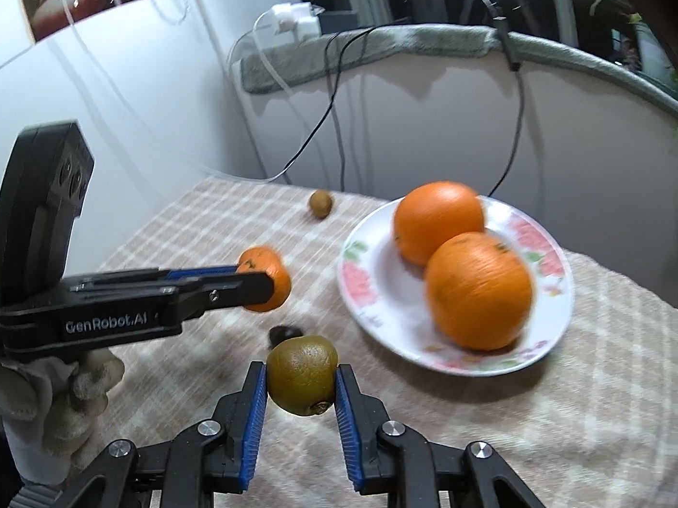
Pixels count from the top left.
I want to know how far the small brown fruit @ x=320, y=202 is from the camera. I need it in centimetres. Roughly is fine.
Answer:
31 cm
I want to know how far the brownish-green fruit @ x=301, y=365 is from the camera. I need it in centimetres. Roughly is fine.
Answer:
11 cm
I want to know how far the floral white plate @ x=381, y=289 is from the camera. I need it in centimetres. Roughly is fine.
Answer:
21 cm
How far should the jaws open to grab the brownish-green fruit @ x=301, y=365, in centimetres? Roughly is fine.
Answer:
3 cm
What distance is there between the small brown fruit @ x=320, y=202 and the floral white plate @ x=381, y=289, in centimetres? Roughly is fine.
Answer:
14 cm
